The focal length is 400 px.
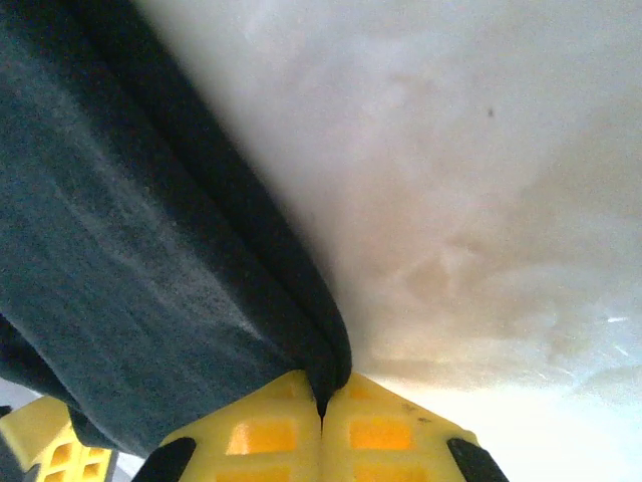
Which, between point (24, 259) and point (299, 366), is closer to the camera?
point (299, 366)

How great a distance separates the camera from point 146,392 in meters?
0.140

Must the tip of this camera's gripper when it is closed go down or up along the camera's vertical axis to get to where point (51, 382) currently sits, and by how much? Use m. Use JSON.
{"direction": "down", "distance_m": 0.033}

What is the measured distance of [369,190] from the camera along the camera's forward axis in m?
0.065

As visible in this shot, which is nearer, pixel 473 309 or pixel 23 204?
pixel 473 309

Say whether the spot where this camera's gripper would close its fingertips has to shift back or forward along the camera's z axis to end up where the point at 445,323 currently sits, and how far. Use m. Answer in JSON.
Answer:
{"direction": "back", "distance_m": 0.018}

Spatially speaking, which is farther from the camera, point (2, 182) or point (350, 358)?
point (2, 182)

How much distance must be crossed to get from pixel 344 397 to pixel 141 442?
0.129m

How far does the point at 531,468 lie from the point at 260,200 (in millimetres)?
87

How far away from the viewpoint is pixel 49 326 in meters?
0.152

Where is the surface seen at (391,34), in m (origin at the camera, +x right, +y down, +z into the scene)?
(0.009, -0.026, 0.049)

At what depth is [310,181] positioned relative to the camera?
70mm

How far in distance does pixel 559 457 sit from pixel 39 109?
13.5cm

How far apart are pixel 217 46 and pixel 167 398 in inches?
4.59

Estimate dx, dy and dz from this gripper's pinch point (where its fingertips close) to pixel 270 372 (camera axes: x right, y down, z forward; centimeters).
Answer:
(-1.3, -0.4, 0.4)

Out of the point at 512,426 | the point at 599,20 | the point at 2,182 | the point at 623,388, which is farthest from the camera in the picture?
the point at 2,182

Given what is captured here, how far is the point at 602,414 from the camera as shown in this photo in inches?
2.77

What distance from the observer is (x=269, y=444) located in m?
0.071

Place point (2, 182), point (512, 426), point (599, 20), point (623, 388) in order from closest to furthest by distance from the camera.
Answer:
point (599, 20) < point (623, 388) < point (512, 426) < point (2, 182)

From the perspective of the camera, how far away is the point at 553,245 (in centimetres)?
5.6

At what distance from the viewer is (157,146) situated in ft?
0.273

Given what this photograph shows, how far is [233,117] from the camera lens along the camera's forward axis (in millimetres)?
70

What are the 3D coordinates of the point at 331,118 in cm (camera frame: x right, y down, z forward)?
(0.2, -1.9, 6.0)

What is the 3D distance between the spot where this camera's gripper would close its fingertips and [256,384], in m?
0.021

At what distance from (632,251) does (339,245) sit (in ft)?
0.148

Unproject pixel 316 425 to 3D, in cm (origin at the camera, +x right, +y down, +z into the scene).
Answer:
(-0.1, 3.1, 6.8)
